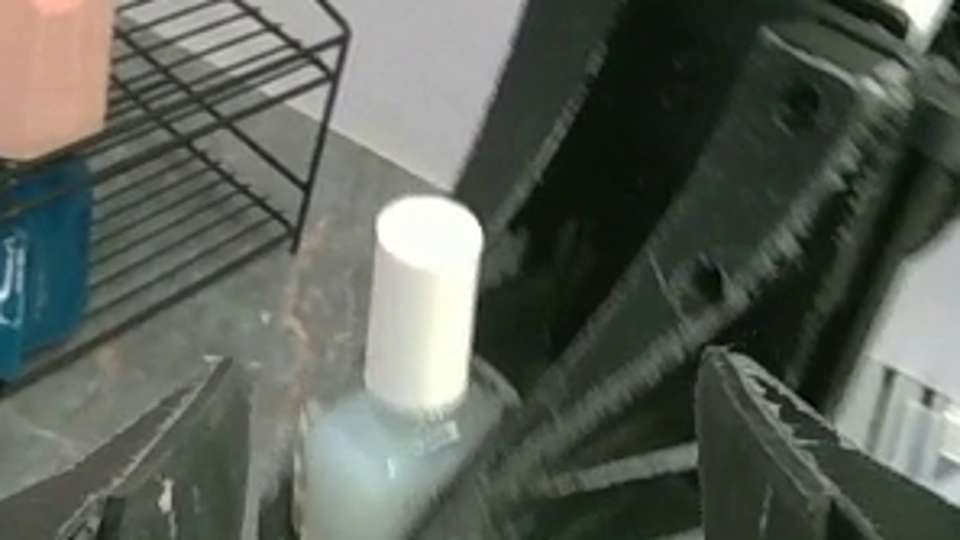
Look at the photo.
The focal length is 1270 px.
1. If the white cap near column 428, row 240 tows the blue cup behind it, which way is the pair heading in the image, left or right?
right
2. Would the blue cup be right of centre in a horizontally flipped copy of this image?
yes
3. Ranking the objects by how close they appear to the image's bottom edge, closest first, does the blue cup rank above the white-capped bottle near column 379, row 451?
no
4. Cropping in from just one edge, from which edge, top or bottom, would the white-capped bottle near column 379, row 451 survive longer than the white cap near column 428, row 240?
top
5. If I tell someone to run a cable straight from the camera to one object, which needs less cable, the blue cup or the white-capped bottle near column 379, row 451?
the white-capped bottle
